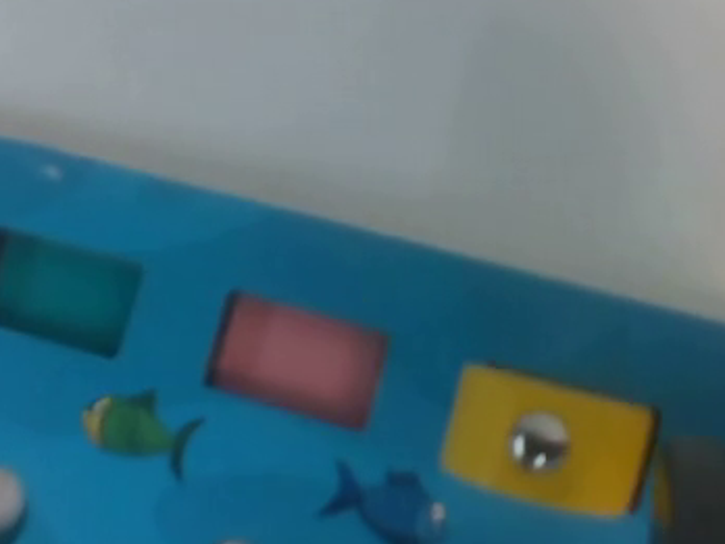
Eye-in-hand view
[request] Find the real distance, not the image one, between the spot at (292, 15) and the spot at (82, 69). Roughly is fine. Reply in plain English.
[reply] Just about 4 centimetres.
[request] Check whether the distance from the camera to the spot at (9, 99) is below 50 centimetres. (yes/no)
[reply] yes
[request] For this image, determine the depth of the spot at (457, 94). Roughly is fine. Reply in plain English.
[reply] About 19 centimetres from the camera.
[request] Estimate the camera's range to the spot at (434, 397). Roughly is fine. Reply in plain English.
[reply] 18 centimetres, roughly.
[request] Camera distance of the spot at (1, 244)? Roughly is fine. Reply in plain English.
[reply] Close to 20 centimetres.
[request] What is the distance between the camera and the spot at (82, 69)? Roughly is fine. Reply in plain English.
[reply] Roughly 20 centimetres from the viewpoint.
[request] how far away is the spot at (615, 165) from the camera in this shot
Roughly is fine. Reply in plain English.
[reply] Its depth is about 19 centimetres.
